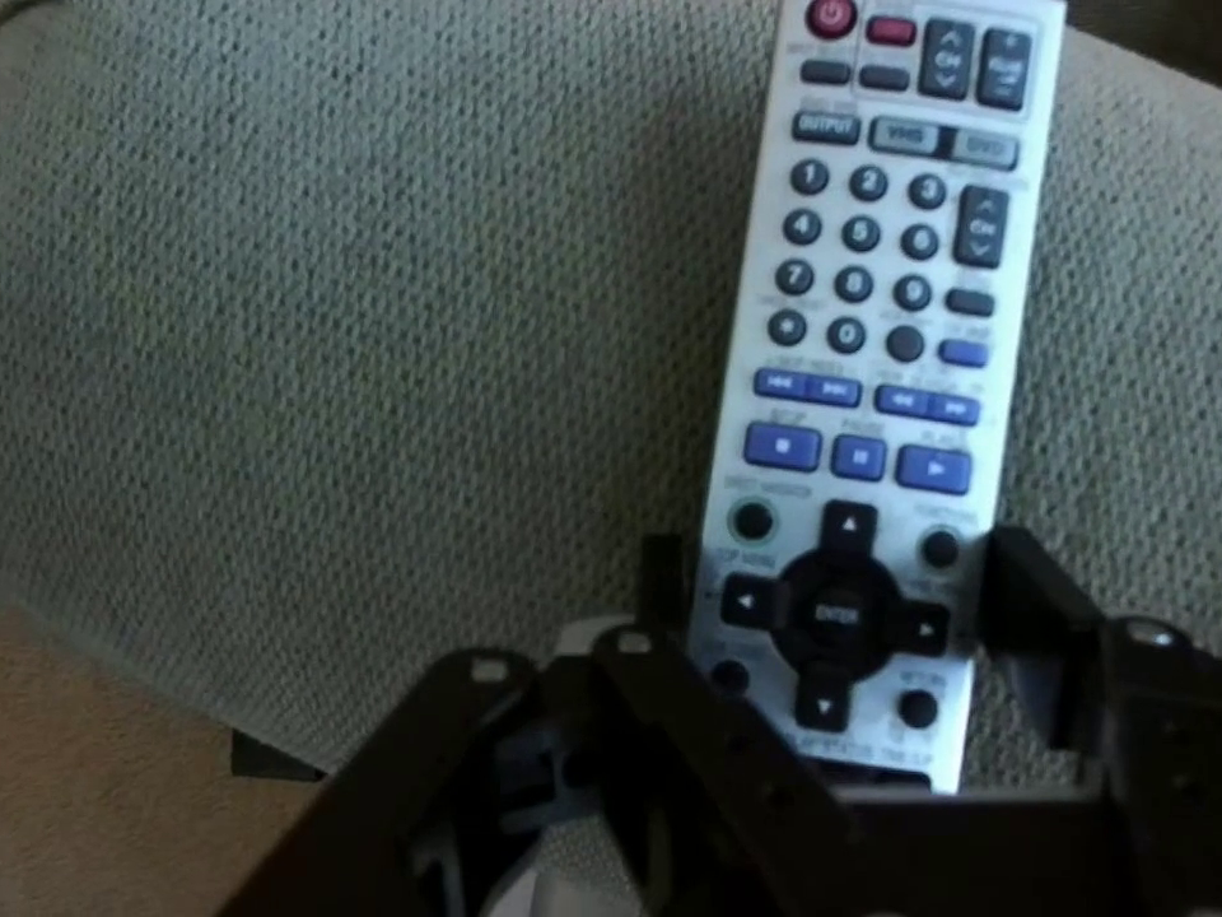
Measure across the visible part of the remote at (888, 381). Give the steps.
Physical size ≈ 5.0 cm
Edge pixels: (728, 359), (1011, 398)
Size in pixels = √((1011 - 728)² + (398 - 359)²) = 286 px
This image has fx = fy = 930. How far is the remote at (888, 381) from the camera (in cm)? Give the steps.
Distance = focal length × physical size / size in pixels = 930 × 5.0 / 286 = 16.3 cm
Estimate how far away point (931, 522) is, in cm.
16.3
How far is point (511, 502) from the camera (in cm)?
19.5
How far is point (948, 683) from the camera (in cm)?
16.2
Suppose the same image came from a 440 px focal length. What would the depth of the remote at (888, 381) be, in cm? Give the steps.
Distance = focal length × physical size / size in pixels = 440 × 5.0 / 286 = 7.7 cm
